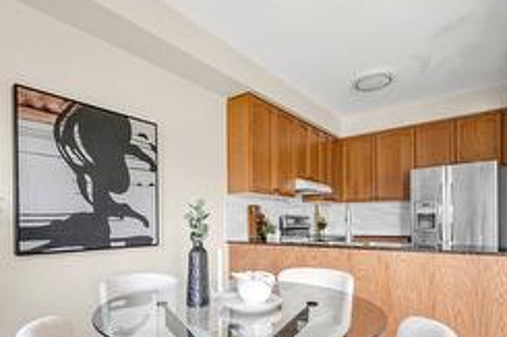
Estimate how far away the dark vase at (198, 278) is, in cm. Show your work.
Edges: (198, 241), (198, 308)
True size ≈ 32.7 cm
Size in the image = 308 - 241 = 67 px
Focal length ≈ 360 px
Distance from the camera = focal length * true size / size in the image = 360 * 32.7 / 67 = 175.7 cm
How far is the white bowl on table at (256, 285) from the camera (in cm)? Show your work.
Edges: (233, 283), (275, 283)
True size ≈ 19.5 cm
Size in the image = 275 - 233 = 42 px
Distance from the camera = focal length * true size / size in the image = 360 * 19.5 / 42 = 167.1 cm
